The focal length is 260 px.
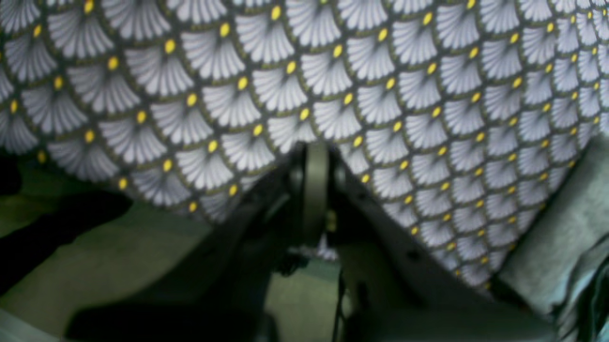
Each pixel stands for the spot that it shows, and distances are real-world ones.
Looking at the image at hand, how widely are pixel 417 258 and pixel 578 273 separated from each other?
0.831 feet

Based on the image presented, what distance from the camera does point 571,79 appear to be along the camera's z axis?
0.179 meters

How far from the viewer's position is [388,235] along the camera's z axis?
7.0cm

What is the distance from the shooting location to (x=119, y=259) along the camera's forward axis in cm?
101.0

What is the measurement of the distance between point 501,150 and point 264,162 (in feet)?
0.556

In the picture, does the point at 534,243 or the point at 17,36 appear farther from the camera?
the point at 534,243

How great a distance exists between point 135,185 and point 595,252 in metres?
0.344

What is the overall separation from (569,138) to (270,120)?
0.742 ft

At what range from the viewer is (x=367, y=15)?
14.5 cm

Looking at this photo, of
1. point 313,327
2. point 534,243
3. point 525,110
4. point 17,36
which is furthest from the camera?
point 313,327

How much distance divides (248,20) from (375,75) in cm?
7.8

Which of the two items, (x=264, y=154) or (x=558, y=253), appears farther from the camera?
(x=558, y=253)

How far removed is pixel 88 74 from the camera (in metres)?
0.129

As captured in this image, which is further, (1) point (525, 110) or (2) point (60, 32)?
(1) point (525, 110)

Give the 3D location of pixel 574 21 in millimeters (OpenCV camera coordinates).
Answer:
(175, -101, 166)

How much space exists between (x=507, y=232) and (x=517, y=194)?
35 millimetres

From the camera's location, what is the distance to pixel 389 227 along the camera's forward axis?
73mm

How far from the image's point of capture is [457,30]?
0.507ft

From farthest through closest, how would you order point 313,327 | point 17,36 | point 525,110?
point 313,327 > point 525,110 > point 17,36

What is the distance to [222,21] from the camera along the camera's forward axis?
0.436ft

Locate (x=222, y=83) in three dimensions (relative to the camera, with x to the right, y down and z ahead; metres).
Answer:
(-0.048, -0.050, 0.142)

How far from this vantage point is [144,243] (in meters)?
1.015

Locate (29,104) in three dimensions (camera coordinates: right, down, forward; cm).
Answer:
(-14.2, -3.5, 12.8)
